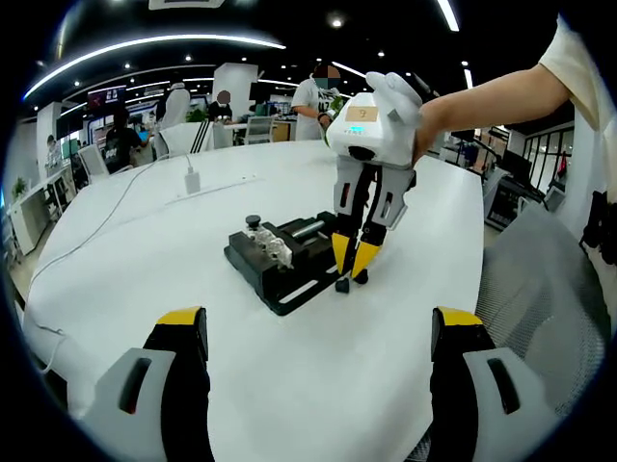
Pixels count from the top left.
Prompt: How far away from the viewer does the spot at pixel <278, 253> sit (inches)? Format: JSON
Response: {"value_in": 8.3}

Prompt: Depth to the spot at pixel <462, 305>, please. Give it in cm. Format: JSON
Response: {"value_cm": 20.4}

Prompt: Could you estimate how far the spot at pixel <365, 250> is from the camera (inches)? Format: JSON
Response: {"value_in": 8.0}

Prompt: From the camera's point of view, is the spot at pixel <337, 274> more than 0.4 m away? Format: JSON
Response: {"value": false}

